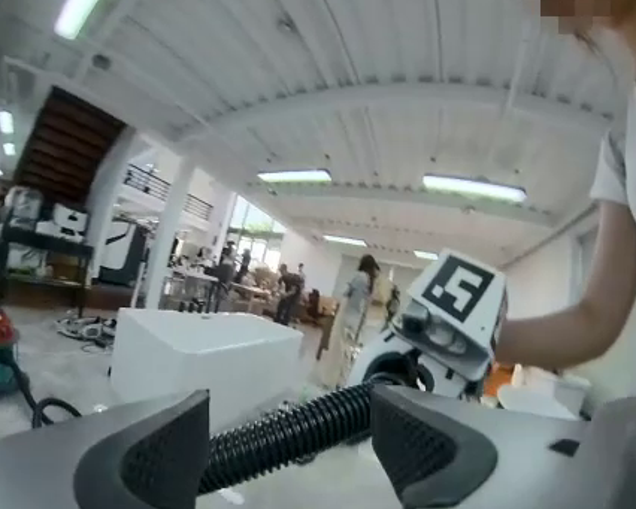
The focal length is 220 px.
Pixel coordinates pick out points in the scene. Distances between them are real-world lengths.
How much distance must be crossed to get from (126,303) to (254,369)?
2.608m

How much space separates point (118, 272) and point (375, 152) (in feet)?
13.485

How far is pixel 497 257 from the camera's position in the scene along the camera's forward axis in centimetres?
440.9

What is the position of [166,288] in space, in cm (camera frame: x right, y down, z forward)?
(-265.1, 56.0, 342.2)

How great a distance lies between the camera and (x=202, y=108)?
2.473 meters

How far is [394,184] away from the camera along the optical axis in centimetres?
346.2

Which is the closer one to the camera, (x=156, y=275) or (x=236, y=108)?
(x=236, y=108)

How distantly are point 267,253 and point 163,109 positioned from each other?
391.4 cm

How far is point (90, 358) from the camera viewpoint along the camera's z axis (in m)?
1.134

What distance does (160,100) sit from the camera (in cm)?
228.1

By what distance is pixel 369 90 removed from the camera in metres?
1.852

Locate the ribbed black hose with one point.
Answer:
(265, 439)

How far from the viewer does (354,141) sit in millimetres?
2726

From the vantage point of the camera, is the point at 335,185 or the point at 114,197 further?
the point at 335,185

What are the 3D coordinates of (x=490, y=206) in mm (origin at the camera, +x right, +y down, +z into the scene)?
(2530, -746, 2966)

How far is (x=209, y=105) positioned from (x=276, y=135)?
94.8 centimetres

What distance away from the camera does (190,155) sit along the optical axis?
328.0 cm

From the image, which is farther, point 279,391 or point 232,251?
point 232,251
